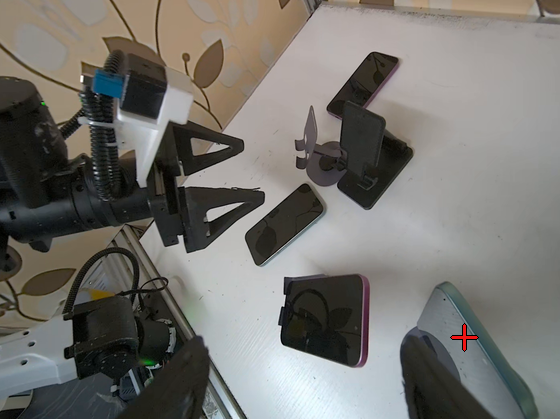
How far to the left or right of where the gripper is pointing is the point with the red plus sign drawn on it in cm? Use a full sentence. With respect to the gripper tips, the lateral displacement of the point with the red plus sign drawn on it is 9.7 cm to the right.
